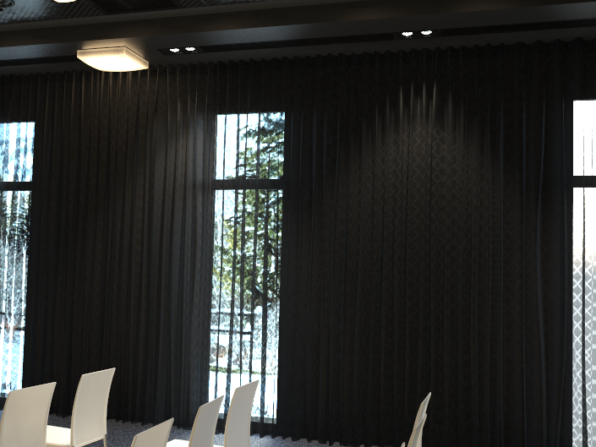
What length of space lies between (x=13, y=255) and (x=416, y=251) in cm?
402

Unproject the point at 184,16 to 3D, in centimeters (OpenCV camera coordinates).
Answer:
(-97, -178, 638)

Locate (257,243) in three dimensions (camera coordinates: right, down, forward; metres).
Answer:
(-0.37, 0.18, 6.82)

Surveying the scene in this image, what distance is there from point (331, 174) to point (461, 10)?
70.4 inches

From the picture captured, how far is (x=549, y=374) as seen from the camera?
6.24 meters

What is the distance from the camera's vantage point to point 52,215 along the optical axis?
7.40m

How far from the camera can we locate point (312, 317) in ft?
21.7

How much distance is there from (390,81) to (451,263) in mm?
1675

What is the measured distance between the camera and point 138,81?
7255mm

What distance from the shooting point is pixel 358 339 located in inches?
256

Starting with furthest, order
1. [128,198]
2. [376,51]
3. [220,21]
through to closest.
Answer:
[128,198], [376,51], [220,21]

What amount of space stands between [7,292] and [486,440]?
476cm

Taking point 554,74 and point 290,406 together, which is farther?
point 290,406

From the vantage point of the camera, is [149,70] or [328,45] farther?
[149,70]

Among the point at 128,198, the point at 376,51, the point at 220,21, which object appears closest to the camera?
the point at 220,21

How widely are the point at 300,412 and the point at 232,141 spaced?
2.55 m

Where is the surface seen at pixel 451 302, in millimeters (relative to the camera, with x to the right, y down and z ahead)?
(1284, 662, 6426)

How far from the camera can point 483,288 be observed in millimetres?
6405

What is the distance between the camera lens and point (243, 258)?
22.3 feet

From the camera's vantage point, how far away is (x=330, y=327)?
22.1 ft

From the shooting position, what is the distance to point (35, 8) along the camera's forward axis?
622 cm

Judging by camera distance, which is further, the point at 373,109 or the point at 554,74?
the point at 373,109

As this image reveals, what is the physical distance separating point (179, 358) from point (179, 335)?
0.22m
